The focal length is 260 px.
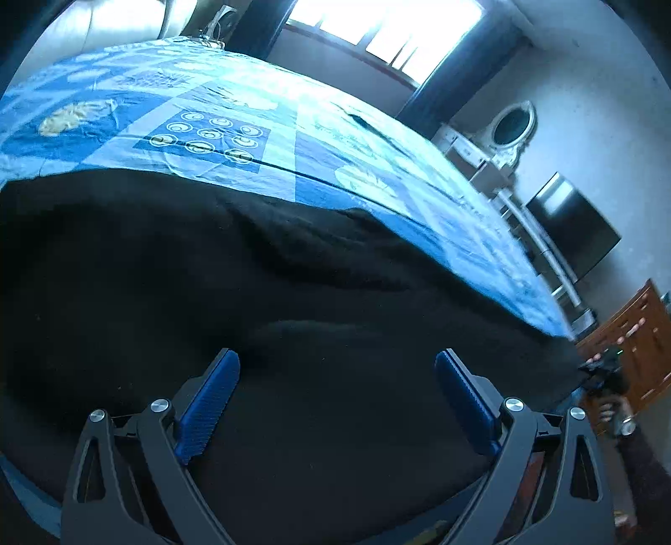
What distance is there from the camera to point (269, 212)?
0.166 m

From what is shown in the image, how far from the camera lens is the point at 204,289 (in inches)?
4.63

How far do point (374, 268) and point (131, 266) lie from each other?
171mm

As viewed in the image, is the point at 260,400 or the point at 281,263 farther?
the point at 281,263

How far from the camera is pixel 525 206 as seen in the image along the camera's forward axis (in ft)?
5.729

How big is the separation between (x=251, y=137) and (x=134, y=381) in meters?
0.314

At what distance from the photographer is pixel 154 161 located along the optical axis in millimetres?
175

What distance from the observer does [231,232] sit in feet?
0.466

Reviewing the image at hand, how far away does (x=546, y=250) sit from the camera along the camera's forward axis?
1.425m

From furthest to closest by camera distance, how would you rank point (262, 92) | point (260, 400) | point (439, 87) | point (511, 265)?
point (439, 87) → point (511, 265) → point (262, 92) → point (260, 400)

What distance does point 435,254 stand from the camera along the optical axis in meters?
0.327

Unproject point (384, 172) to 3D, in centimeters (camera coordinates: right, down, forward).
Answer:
(9.1, -20.4, 45.3)

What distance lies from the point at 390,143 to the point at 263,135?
51.2cm

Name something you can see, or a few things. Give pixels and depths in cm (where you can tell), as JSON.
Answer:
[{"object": "blue patterned cover", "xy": [251, 105], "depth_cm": 37.9}, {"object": "wooden cabinet", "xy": [637, 335]}, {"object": "oval mirror", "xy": [511, 125]}, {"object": "dark screen", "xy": [575, 226]}, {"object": "bright window", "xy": [377, 29]}]

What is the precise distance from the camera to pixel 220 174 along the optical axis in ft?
0.683

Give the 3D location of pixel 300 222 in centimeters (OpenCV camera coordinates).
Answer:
(-2.6, -4.0, 17.9)

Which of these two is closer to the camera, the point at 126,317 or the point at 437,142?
the point at 126,317

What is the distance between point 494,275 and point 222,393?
1.596ft
